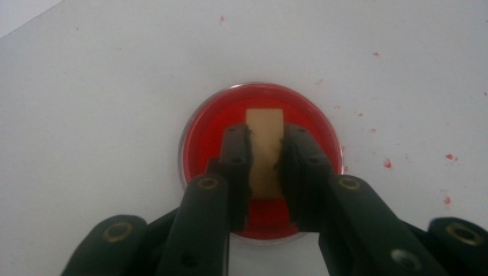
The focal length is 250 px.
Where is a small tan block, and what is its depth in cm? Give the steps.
Position in the image: (265, 151)
Edges: (264, 109), (264, 198)
Size in pixels = 198 - 109 = 89 px
True size ~ 3.7 cm
Distance = focal length * true size / size in pixels = 250 * 3.7 / 89 = 10.4 cm
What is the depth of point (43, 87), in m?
0.134
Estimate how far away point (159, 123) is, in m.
0.135
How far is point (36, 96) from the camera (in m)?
0.132
